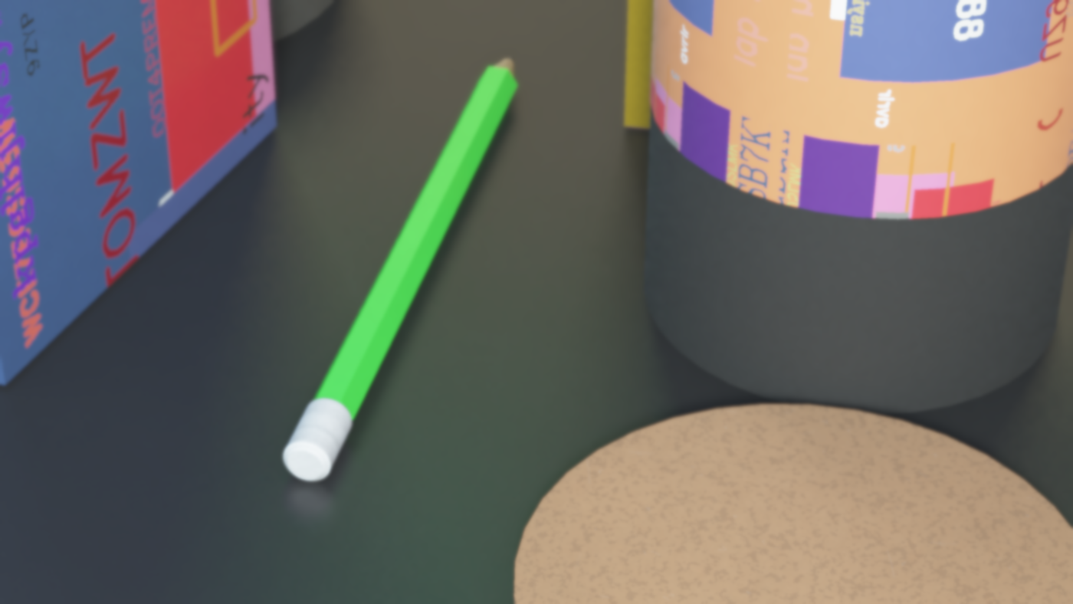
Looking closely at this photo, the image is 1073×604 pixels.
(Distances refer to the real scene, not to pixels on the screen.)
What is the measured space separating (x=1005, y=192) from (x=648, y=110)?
0.362 ft

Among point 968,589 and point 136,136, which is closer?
point 968,589

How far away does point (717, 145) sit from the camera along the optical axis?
1.330 feet

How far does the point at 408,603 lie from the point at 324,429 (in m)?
0.038

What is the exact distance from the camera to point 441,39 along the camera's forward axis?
1.738ft

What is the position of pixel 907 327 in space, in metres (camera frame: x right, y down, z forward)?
(0.062, 0.004, 0.412)

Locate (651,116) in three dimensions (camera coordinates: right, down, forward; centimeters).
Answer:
(2.0, -3.2, 43.0)

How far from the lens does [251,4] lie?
475 millimetres

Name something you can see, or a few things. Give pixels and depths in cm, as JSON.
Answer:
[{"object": "pencil", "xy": [398, 280], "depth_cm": 44.1}]

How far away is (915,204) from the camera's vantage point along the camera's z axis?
39.7 cm

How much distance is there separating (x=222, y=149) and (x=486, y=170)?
52mm

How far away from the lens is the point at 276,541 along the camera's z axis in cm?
39.3

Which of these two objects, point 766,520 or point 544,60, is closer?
point 766,520

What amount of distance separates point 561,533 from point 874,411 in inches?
2.57

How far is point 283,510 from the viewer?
40.0 centimetres

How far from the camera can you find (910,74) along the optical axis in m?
0.383

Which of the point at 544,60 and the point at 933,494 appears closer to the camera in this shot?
the point at 933,494

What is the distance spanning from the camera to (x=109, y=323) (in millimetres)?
442
